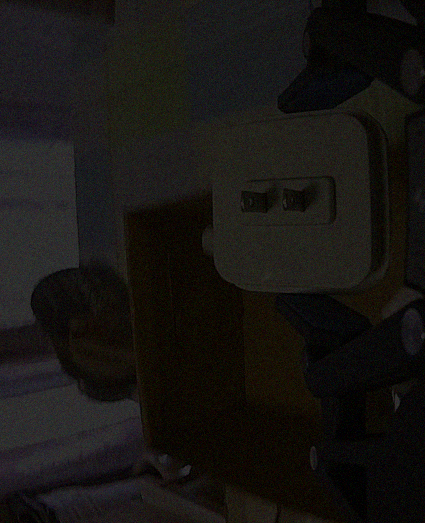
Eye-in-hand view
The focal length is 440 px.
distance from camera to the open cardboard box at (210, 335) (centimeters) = 41.4
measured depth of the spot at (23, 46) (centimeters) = 97.5
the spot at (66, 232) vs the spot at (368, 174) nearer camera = spot at (368, 174)
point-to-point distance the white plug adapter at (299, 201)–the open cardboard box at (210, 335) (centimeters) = 30.8
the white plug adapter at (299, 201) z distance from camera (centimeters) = 11.9
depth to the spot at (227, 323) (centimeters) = 42.9
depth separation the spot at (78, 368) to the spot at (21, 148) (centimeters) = 92.4
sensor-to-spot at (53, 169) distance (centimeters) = 151.8
